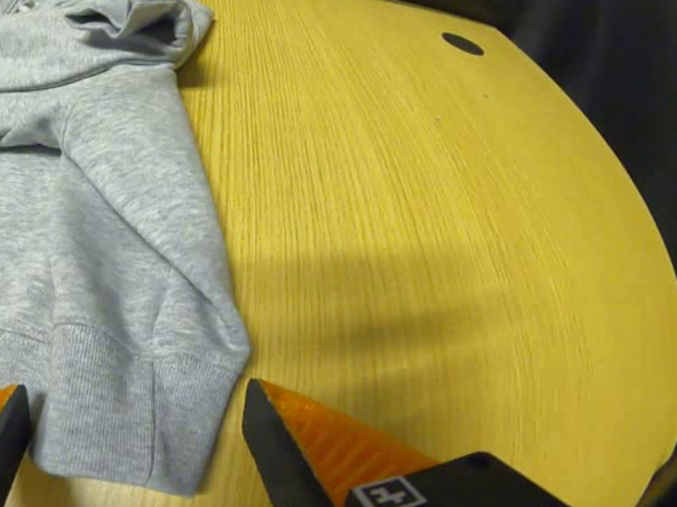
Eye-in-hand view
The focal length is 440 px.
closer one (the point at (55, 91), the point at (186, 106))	point at (55, 91)
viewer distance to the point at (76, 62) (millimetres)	194
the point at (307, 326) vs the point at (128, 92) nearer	point at (307, 326)
